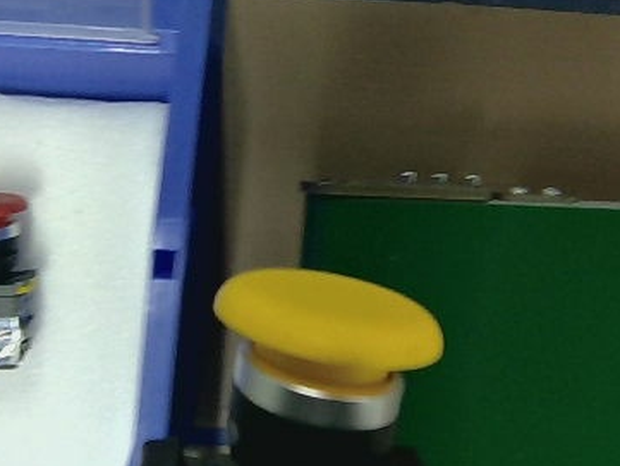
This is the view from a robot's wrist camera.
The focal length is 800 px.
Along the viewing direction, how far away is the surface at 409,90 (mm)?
417 mm.
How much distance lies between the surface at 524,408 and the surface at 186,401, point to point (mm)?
171 mm.
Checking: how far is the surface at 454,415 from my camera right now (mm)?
374 mm.
